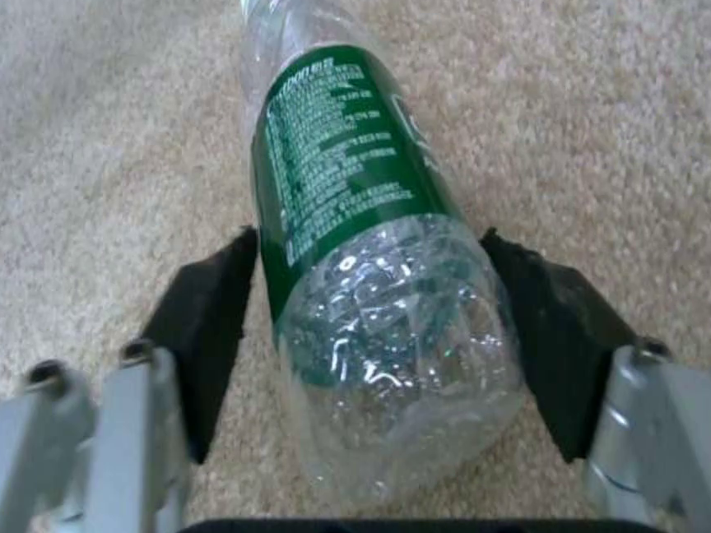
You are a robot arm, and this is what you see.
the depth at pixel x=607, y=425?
I'd estimate 8.2 cm.
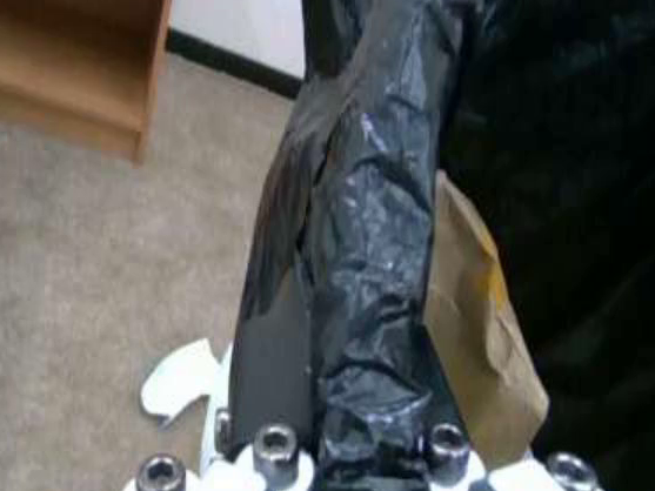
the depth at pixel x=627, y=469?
I'd estimate 24.8 cm.
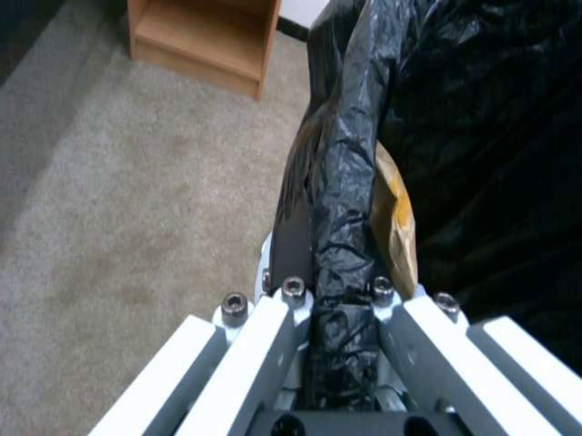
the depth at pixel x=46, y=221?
I'd estimate 57.0 cm.
